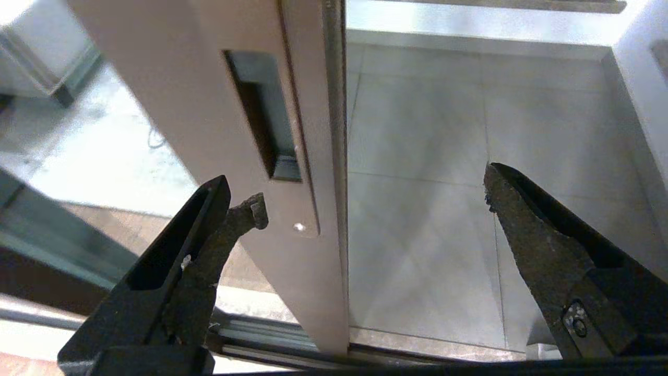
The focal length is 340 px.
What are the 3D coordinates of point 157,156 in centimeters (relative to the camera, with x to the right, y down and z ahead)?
(-75.5, -14.2, 142.0)

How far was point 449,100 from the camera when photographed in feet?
4.94

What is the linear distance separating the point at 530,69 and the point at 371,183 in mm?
968

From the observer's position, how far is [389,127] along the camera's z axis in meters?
1.45

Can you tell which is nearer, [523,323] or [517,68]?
[523,323]

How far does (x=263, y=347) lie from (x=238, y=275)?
0.846ft

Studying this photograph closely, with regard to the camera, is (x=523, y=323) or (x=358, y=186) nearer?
(x=523, y=323)

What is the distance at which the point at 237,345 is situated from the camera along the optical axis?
42.09 inches

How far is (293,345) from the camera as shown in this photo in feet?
3.48

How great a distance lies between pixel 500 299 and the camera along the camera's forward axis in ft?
3.56

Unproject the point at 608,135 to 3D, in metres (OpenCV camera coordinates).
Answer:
(1.117, -0.223, 1.366)

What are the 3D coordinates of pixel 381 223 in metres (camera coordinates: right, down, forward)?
(0.168, 0.125, 1.244)

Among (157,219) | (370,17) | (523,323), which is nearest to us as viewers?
(523,323)

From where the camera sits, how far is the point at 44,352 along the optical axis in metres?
1.14

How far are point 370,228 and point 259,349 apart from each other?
54.6 cm

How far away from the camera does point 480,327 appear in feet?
3.45

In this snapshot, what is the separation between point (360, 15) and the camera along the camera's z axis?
1.60m

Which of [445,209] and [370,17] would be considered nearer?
[445,209]

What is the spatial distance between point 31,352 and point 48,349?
0.06 meters

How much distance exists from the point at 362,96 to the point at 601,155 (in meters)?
1.00

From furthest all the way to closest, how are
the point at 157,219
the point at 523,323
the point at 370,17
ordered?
1. the point at 370,17
2. the point at 157,219
3. the point at 523,323

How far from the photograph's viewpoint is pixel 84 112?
156.6 centimetres

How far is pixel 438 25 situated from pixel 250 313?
1.50 metres
